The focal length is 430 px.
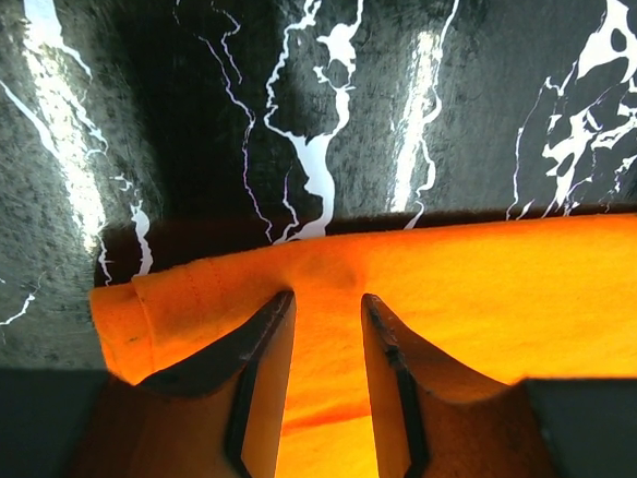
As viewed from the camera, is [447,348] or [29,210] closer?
[29,210]

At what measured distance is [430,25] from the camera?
0.111 m

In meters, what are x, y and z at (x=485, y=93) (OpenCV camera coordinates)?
(0.051, -0.044, 0.128)

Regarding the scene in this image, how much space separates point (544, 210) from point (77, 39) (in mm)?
163

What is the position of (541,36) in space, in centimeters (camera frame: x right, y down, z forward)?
(6.5, -5.9, 12.2)

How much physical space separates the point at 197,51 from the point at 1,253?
2.89 inches

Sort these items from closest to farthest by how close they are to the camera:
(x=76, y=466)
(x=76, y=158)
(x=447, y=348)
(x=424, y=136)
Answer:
(x=76, y=466) → (x=76, y=158) → (x=424, y=136) → (x=447, y=348)

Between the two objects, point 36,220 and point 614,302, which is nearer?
point 36,220

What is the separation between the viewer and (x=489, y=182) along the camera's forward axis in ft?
0.489

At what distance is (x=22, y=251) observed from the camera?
113mm

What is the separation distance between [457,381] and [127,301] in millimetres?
97

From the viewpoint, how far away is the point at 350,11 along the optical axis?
103mm

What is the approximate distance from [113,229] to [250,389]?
2.63 inches

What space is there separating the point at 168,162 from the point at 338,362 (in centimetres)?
10.3

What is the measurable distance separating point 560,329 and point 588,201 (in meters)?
0.067

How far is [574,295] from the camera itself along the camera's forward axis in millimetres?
191

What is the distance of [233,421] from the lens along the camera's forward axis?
65 mm

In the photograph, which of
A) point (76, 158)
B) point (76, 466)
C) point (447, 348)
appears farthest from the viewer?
point (447, 348)

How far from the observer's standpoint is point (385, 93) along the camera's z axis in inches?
4.66

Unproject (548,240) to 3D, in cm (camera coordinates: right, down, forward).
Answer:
(9.3, 0.1, 16.9)

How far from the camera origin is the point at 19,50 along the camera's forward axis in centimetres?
8.9

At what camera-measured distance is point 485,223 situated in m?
0.160
